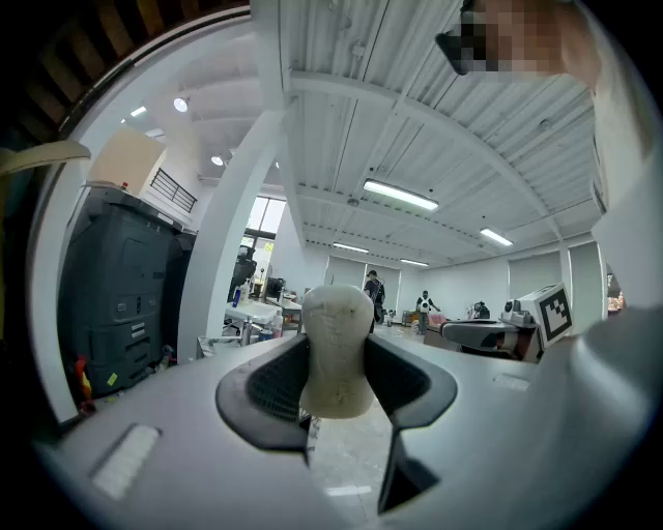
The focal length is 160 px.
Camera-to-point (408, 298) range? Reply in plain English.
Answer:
Approximately 618 cm.
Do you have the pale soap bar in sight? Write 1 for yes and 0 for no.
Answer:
1
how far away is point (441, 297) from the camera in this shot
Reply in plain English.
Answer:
Estimated at 541 cm.
